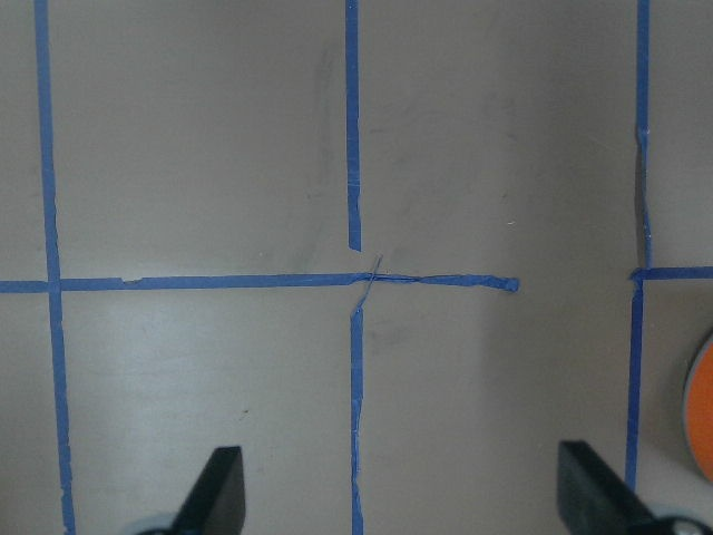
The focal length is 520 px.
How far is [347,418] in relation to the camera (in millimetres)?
441

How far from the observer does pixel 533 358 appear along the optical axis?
44.2cm

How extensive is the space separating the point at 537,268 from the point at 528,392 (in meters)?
0.107

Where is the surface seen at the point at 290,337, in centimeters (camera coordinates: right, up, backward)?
(-5.7, -5.8, -43.3)

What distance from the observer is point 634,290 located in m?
0.440

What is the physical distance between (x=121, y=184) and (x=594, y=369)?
0.422m

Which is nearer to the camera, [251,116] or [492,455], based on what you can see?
[251,116]

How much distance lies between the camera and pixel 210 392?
0.435m

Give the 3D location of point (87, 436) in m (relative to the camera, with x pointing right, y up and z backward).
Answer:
(-0.228, -0.142, -0.434)

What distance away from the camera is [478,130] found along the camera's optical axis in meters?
0.423

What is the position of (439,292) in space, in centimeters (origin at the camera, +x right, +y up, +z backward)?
(6.7, -2.1, -43.4)

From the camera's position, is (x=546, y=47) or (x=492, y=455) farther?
(x=492, y=455)

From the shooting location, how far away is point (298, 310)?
431 mm

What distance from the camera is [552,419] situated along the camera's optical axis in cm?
44.7

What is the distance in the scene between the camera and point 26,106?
0.407 meters

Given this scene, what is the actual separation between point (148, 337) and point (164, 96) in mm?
195

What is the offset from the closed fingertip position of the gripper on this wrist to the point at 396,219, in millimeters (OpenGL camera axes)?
(19, 98, -267)

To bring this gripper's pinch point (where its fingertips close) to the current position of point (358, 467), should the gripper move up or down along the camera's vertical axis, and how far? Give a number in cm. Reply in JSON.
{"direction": "down", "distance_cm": 11.4}

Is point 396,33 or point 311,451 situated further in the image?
point 311,451

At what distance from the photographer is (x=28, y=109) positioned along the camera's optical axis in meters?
0.407

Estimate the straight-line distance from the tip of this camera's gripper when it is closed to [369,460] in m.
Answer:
0.304

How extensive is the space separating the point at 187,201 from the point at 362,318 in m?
0.172

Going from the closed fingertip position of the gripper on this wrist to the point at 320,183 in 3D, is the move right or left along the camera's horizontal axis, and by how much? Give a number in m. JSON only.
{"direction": "left", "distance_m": 0.043}

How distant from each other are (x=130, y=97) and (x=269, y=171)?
12.2 centimetres

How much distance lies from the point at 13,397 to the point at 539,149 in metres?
0.481
